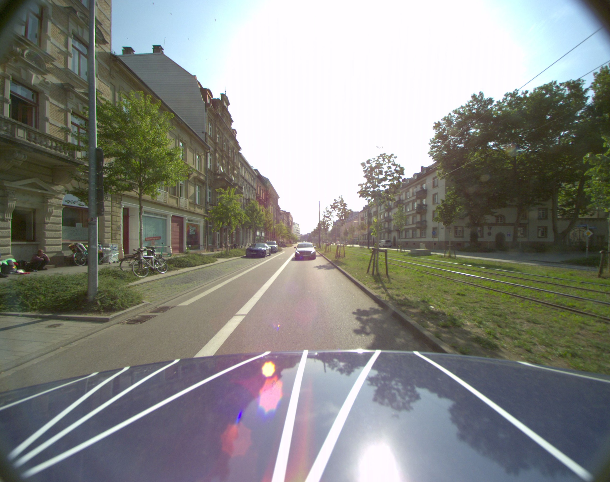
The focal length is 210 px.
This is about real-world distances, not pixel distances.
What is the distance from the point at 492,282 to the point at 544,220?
147ft

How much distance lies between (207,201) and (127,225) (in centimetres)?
1067

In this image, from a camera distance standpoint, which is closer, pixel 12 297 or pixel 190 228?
pixel 12 297

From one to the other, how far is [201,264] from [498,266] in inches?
734

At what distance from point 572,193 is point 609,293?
158ft

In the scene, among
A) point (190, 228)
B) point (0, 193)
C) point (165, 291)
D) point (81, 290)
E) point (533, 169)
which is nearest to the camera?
point (81, 290)

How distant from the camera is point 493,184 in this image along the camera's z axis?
26068 mm

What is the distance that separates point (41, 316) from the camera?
4.60 metres

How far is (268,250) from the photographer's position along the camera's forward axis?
22.2 metres

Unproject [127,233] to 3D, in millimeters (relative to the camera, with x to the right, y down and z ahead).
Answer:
(-12306, -686, 14747)

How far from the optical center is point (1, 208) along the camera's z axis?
26.7ft

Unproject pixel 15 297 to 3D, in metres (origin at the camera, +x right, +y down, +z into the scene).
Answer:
(-6.60, 1.22, 4.87)

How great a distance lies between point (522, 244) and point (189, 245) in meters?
44.0

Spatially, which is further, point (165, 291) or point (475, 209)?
point (475, 209)

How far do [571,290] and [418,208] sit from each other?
41982mm

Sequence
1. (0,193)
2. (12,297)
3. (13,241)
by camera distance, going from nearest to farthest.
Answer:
(12,297) → (0,193) → (13,241)

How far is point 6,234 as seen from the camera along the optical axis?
27.3 feet

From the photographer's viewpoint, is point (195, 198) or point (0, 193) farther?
point (195, 198)

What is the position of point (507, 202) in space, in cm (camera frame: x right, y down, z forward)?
(2786, -573, 2970)

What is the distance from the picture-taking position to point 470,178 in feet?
101

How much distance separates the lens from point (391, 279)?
8.67 m

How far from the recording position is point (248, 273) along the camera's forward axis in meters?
11.6

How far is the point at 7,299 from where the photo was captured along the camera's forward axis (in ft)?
15.4
